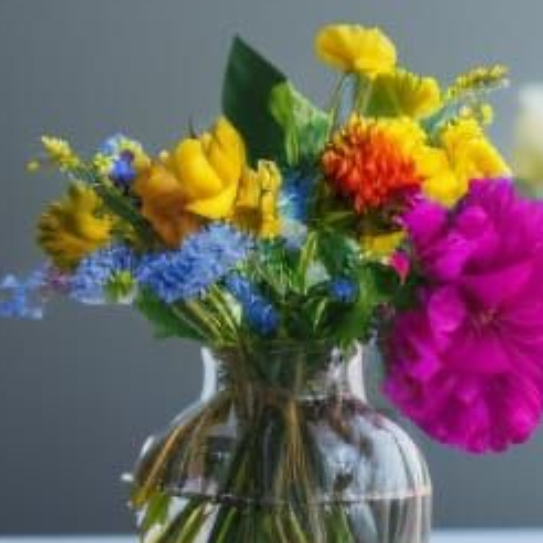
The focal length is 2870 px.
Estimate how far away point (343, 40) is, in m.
1.27
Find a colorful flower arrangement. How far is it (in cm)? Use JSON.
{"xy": [338, 241], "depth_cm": 125.8}
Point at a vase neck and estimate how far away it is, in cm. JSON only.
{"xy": [285, 371], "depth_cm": 127.6}
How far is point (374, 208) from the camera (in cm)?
123.8
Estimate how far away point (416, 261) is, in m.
1.24
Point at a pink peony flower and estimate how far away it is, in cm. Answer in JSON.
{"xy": [493, 318], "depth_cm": 123.4}
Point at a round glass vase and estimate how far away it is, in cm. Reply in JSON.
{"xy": [283, 493], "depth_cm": 125.6}
